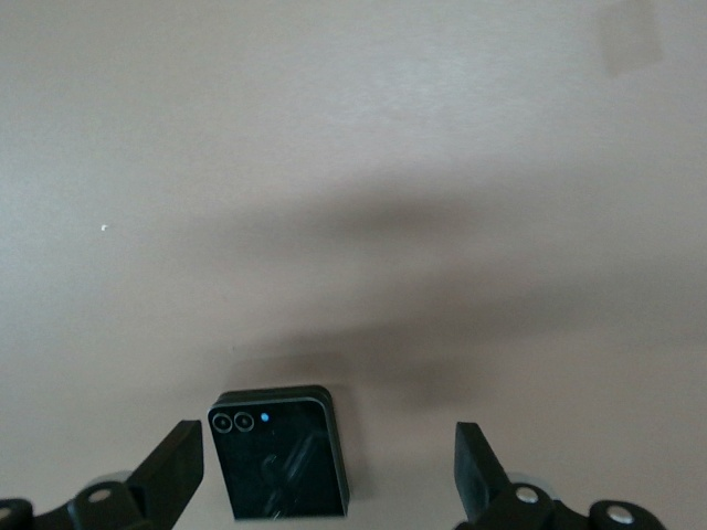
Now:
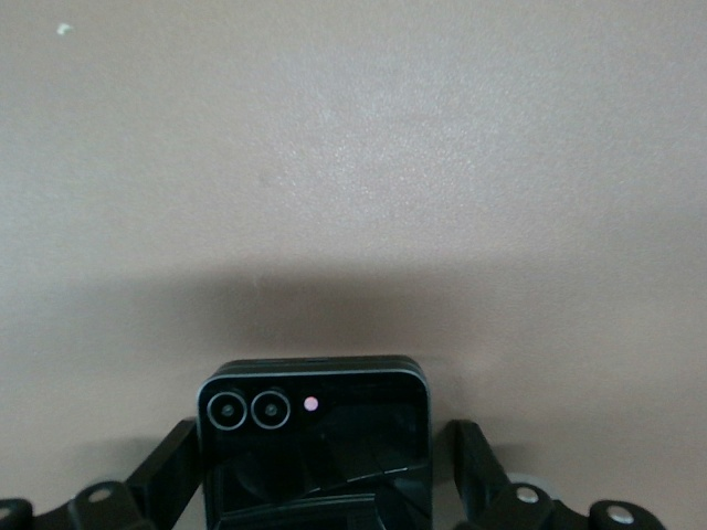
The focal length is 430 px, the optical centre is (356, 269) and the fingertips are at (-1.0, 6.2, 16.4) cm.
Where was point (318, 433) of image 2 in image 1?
[271, 431]
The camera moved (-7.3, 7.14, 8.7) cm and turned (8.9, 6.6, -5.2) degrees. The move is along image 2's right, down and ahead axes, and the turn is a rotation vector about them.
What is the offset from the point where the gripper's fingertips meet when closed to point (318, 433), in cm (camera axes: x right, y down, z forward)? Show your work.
In image 1: (271, 431)
Lens distortion: small
Corrected for the turn = (271, 431) rotated by (-8.9, -6.6, 5.2) degrees = (190, 508)
Parallax in x = 190 - 318 = -128 px
Pixels from centre = 190 - 356 = -166 px
Depth = (focal length · move right - pixels from centre · move ahead) / parallax = (430 · (-7.3) - (-166) · 8.7) / (-128) = (-3139 - (-1444.2)) / (-128) = -1694.8 / (-128) = 13.2 cm
Right of the camera = (x - centre x) · depth / focal length = (318 - 356) · 13.2 / 430 = -1.2 cm
Down from the camera = (y - centre y) · depth / focal length = (433 - 269) · 13.2 / 430 = 5.0 cm
From the fingertips = (right, down, depth) - fingertips = (-1.2, 5.0, 13.2) - (-1.0, 6.2, 16.4) = (-0.2, -1.2, -3.2) cm
If I closed now, would that point be between the fingertips? maybe
